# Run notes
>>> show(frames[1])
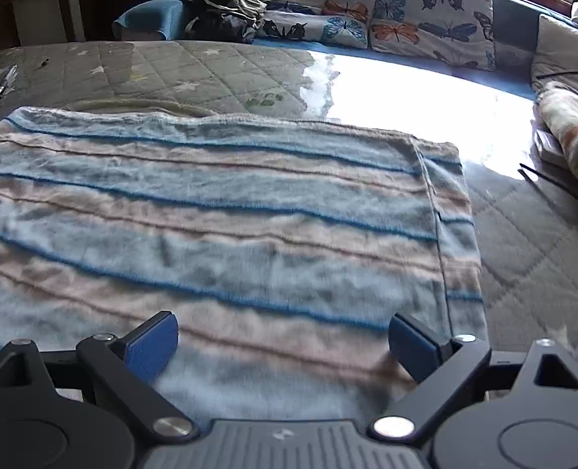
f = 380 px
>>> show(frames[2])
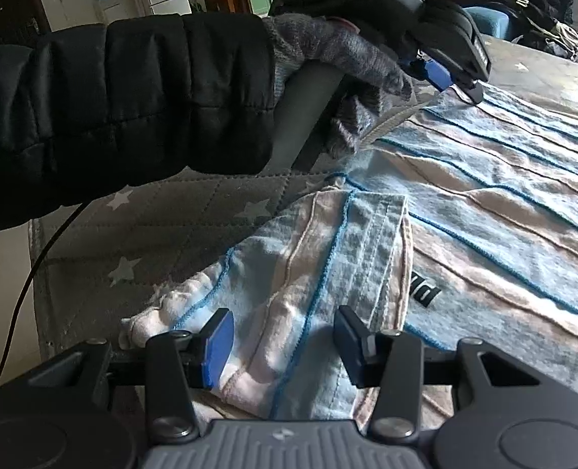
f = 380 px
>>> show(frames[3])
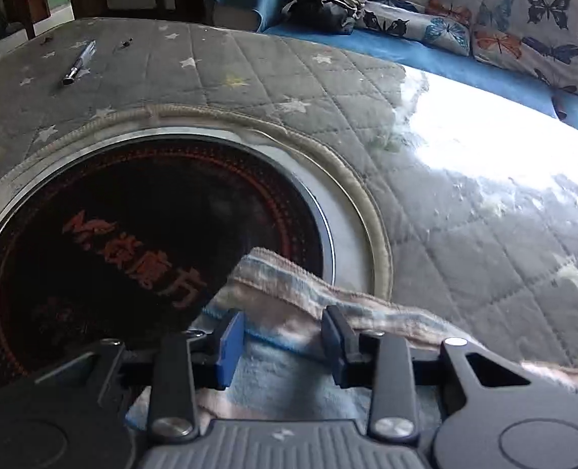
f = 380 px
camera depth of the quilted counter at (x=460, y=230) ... 21.8 centimetres
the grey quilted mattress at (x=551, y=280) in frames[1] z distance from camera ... 19.4 centimetres
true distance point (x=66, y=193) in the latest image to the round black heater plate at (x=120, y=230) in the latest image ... 6.9 centimetres
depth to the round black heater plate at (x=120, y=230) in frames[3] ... 22.1 centimetres
